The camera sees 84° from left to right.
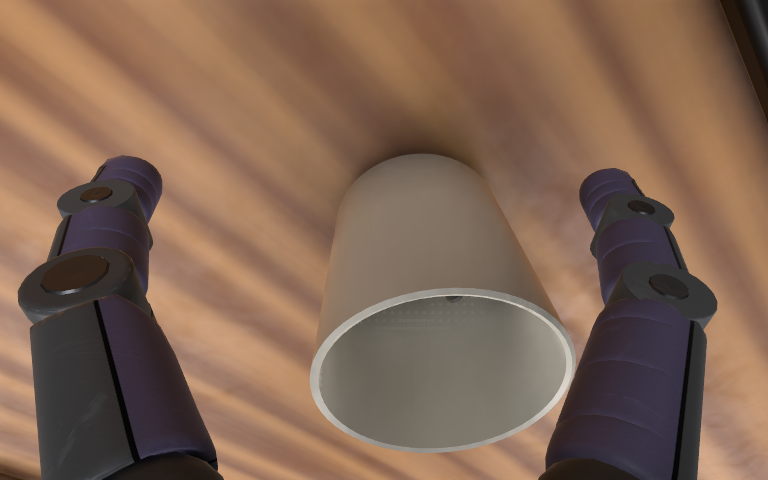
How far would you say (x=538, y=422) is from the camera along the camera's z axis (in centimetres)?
34.5

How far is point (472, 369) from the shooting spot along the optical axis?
0.193 meters

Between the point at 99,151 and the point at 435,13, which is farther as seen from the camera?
the point at 99,151

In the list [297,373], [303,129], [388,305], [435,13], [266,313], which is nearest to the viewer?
[388,305]

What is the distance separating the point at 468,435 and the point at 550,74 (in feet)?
0.511

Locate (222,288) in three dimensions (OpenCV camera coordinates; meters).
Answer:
(-0.095, 0.029, 0.250)

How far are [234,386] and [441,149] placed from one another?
226mm

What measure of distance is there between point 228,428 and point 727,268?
14.34 inches

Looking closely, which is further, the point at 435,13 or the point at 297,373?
the point at 297,373

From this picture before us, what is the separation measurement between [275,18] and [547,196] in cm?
15.2

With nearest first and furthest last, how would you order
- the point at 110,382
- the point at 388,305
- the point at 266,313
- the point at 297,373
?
the point at 110,382
the point at 388,305
the point at 266,313
the point at 297,373

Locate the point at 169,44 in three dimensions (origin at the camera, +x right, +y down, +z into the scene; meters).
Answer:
(-0.087, -0.079, 0.172)

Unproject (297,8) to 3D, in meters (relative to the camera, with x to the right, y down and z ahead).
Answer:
(-0.034, -0.090, 0.166)

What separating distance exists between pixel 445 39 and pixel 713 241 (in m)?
0.192

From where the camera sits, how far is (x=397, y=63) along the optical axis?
0.179 metres

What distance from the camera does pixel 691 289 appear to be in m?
0.086

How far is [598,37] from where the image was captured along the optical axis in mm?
175

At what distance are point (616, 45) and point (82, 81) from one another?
0.225 meters

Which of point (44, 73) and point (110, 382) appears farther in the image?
point (44, 73)

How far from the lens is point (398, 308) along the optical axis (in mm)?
229

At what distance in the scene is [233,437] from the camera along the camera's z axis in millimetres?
346

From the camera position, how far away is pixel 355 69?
0.180 meters

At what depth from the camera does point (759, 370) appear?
311 mm
